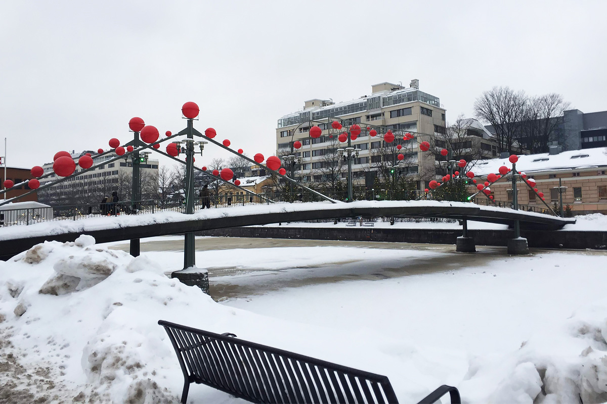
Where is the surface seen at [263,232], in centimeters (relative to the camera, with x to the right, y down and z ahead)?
(-448, 335, 4938)

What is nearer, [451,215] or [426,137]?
[451,215]

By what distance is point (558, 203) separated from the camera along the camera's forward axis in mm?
43469

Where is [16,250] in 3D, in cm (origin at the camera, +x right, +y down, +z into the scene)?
(-764, 130, 1180)

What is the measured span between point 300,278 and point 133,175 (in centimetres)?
817

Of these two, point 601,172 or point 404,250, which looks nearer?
point 404,250

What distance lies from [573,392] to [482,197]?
50434 mm

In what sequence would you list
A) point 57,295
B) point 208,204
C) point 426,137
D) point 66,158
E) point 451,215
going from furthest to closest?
1. point 426,137
2. point 451,215
3. point 208,204
4. point 66,158
5. point 57,295

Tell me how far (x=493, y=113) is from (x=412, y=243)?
34772 millimetres

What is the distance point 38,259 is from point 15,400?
412 centimetres

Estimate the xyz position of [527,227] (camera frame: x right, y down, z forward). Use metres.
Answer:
(17.12, 1.95, 33.81)

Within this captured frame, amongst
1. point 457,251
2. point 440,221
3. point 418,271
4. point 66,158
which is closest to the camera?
point 66,158

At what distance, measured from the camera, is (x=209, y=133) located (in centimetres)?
1584

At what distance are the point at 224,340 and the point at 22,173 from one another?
227ft

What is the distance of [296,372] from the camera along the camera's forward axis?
3.73m

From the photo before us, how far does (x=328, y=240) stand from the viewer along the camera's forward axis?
44188 mm

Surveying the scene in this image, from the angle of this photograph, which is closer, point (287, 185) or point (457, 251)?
point (457, 251)

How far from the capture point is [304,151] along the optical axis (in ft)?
253

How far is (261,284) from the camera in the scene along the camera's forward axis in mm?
17922

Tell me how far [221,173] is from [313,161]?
6114 centimetres

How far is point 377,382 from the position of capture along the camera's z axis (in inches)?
127

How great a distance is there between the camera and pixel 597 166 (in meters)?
42.8

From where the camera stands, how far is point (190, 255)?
15.5m
